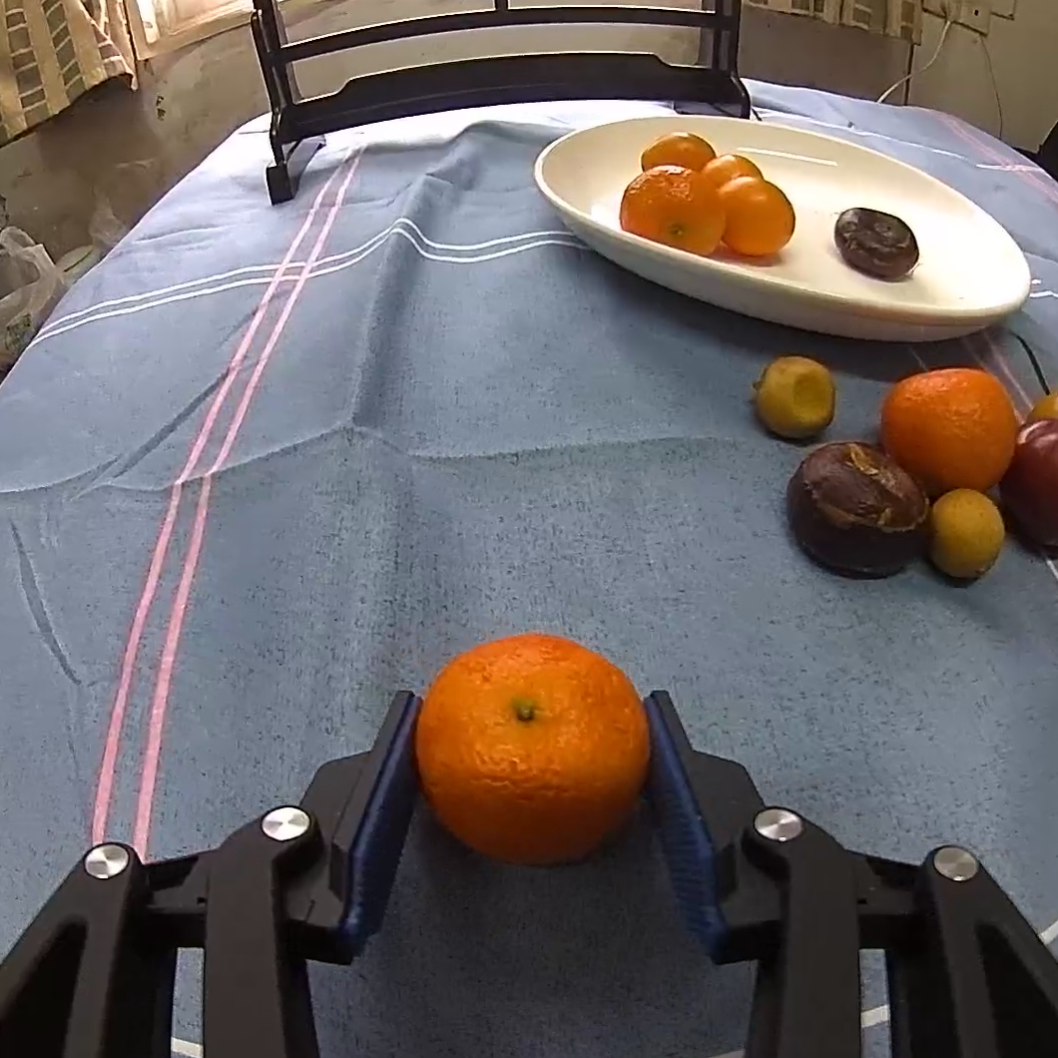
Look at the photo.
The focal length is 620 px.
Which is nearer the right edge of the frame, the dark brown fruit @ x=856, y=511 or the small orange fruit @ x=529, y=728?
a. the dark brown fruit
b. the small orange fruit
a
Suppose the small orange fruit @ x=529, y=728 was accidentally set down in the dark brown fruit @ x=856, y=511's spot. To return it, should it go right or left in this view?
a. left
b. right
a
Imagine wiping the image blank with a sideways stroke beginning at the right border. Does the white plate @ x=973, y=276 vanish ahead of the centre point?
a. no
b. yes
b
